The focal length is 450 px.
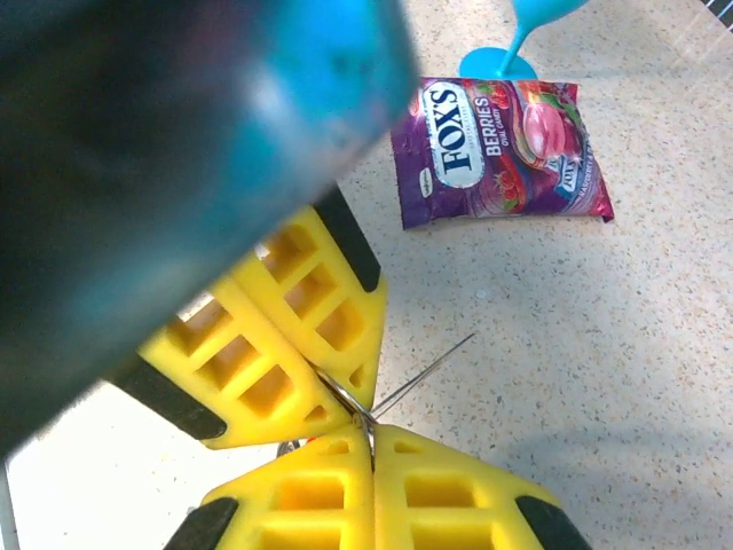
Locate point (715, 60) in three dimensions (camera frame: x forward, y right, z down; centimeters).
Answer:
(45.4, 35.5, -22.4)

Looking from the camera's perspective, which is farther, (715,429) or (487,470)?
(715,429)

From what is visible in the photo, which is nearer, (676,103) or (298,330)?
(298,330)

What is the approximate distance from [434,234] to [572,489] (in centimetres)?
18.8

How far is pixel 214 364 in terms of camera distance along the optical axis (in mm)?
86

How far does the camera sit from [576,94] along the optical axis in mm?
386

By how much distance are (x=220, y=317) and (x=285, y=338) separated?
14 mm

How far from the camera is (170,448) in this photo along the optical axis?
251 mm

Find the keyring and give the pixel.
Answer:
(431, 364)

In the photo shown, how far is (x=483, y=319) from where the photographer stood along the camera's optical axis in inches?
12.13

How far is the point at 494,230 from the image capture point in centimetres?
33.7

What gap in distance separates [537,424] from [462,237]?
0.451 ft

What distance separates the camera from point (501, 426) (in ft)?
0.92

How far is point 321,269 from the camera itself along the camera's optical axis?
9.0 centimetres

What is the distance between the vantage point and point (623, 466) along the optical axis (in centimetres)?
28.2

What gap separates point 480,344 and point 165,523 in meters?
0.21

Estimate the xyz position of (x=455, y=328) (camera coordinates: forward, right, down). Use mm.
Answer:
(303, 59, 33)

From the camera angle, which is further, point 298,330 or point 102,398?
point 102,398
